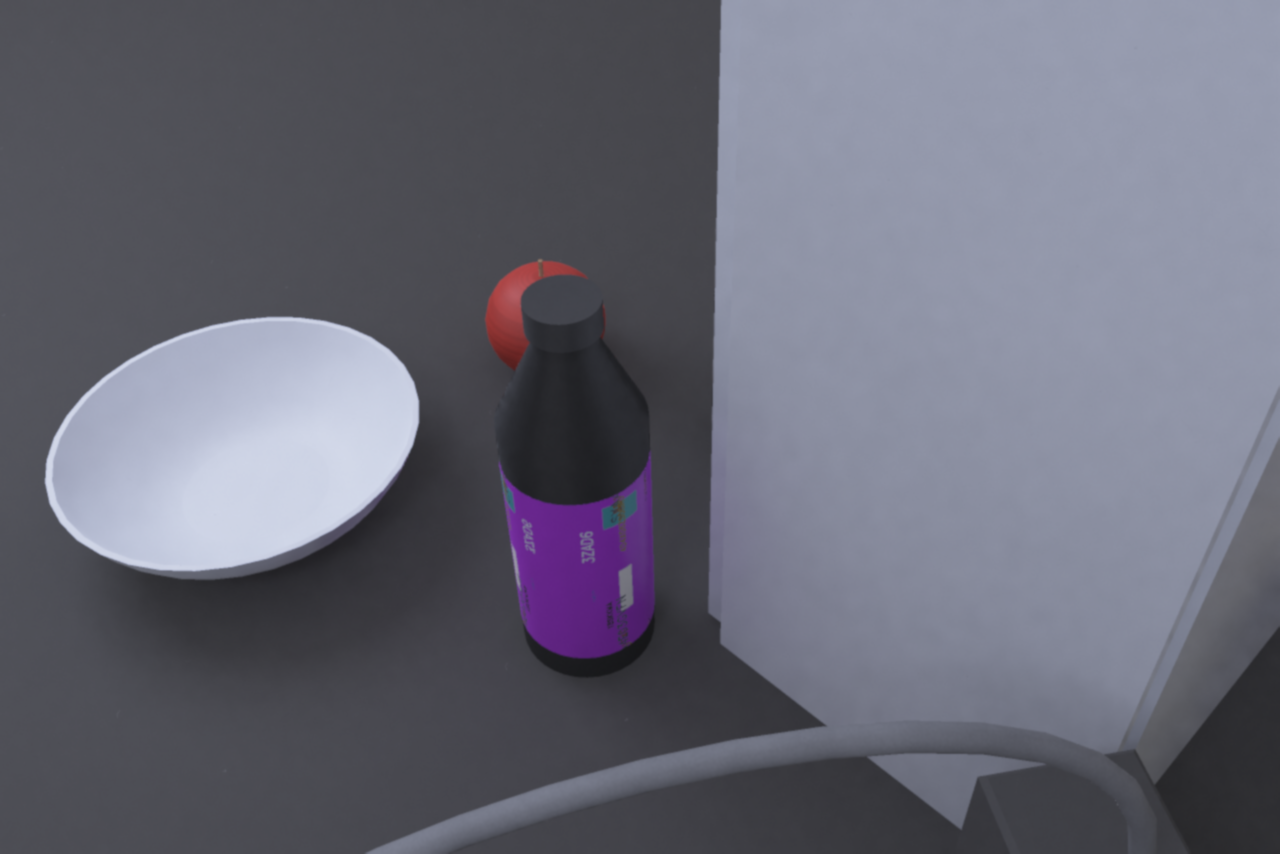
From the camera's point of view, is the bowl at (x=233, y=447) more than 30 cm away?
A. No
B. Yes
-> B.
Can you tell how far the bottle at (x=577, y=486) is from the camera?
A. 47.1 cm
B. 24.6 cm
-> A.
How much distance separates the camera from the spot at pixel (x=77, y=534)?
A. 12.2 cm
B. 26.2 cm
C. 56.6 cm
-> C.
